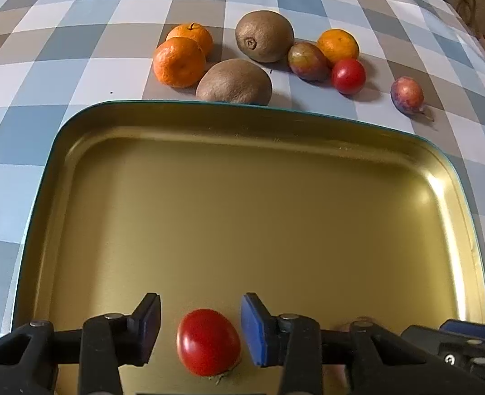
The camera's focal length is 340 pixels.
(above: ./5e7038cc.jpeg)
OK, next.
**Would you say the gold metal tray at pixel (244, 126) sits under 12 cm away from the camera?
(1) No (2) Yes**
1

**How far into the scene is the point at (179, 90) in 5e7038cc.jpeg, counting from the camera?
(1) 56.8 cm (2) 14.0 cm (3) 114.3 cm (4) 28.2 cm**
4

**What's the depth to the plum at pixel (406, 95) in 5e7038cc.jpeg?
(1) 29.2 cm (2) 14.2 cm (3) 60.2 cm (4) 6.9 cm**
1

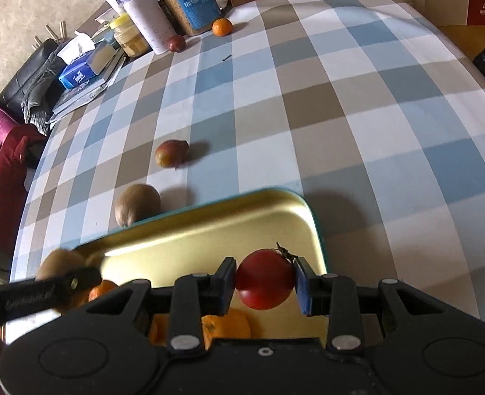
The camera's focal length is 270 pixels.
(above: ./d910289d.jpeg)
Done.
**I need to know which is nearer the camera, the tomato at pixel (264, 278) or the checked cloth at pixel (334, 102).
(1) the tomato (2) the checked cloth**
1

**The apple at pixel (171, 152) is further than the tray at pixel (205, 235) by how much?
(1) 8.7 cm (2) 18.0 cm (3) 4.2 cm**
3

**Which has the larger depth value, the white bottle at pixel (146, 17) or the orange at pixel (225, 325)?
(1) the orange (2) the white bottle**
2

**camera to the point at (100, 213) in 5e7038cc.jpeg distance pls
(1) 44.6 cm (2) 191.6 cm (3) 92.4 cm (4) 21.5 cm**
4

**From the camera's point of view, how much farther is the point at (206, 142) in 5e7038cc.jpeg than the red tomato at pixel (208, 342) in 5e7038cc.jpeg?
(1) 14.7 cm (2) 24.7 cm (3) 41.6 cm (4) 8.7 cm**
4

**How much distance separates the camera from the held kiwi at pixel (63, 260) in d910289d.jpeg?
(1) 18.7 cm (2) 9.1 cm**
1

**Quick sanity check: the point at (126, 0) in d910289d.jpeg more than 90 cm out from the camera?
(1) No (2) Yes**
1

